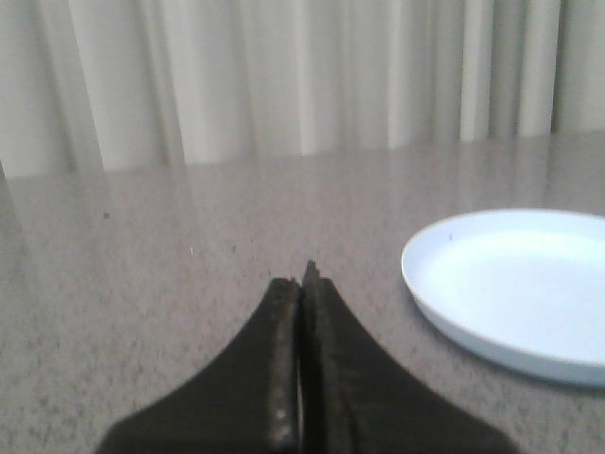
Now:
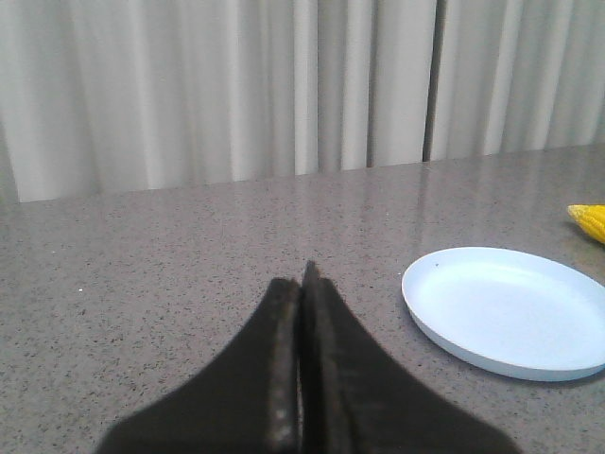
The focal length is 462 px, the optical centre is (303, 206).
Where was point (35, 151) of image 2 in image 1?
[201, 116]
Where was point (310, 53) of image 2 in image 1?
[484, 0]
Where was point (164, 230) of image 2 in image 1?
[315, 187]
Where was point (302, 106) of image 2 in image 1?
[472, 63]
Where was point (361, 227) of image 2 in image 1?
[550, 188]
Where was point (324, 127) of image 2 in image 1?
[497, 88]
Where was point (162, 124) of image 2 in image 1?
[317, 88]
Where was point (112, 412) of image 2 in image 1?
hidden
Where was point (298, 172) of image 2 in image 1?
[463, 142]
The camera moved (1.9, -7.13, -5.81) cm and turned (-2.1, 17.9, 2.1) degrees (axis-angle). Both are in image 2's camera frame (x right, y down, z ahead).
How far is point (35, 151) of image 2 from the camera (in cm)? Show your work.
In image 1: (201, 116)
Lens distortion: small
Without the rotation = (201, 116) rotated by (2.1, -17.9, -2.1) degrees = (27, 92)
Shift in y = 92 - 151 = -59 px
Pixels from centre = 92 - 206 = -114 px
Depth = (focal length · move down - pixels from centre · move ahead) / shift = (462 · (-7.13) - (-114) · (-5.81)) / (-59) = (-3294.06 - 662.34) / (-59) = -3956.4 / (-59) = 67.1 cm
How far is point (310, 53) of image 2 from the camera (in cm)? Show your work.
In image 1: (484, 0)
Lens distortion: small
Without the rotation = (484, 0) rotated by (2.1, -17.9, -2.1) degrees = (325, -10)
Shift in y = -10 - 53 = -63 px
Pixels from centre = -10 - 206 = -216 px
Depth = (focal length · move down - pixels from centre · move ahead) / shift = (462 · (-7.13) - (-216) · (-5.81)) / (-63) = (-3294.06 - 1254.96) / (-63) = -4549.02 / (-63) = 72.2 cm
